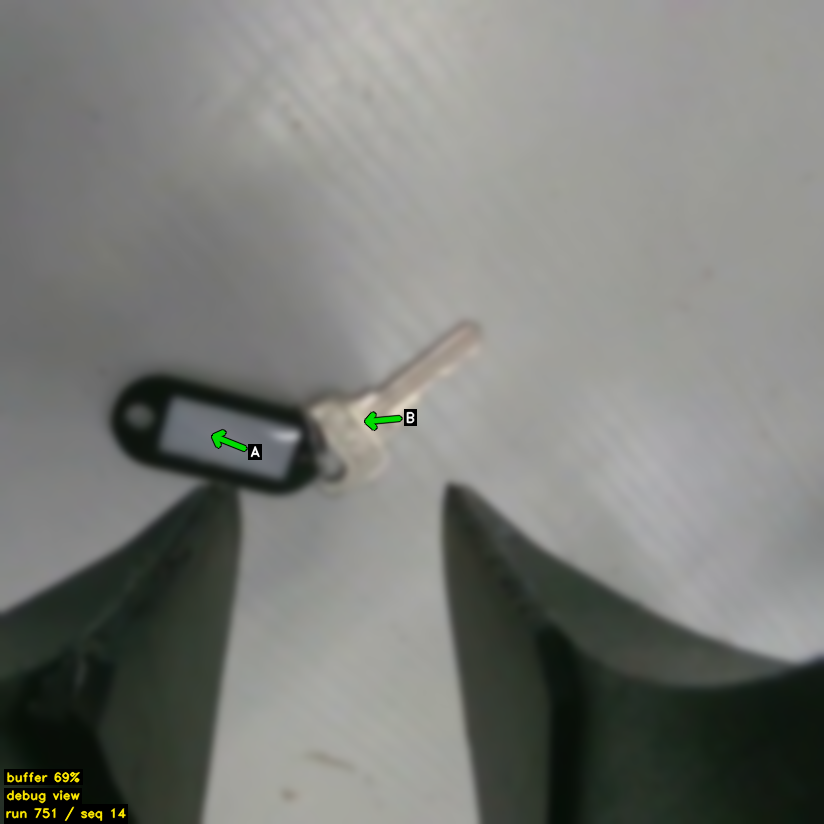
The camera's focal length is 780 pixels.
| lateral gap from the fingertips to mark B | Right 0.6 centimeters. |
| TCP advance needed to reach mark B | 3.4 centimeters. |
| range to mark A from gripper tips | 4.2 centimeters. |
